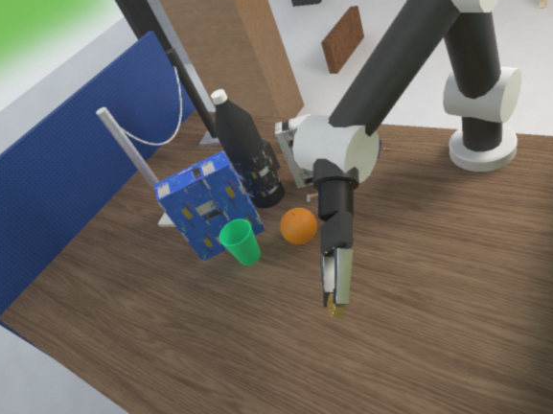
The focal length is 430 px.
Please determine how far apart the box at (x=206, y=203) and the bottle at (x=246, y=151) are.
Approx. 144 mm

In three-dimensional space, how far apart are the cup at (x=245, y=247) and the nut at (x=334, y=308)?
Approx. 313 mm

So is the surface at (x=490, y=35) further from the camera than 1000 mm, would you say? Reply YES or NO.
NO

For this image, determine the depth of the box at (x=206, y=203).
Approx. 908 mm

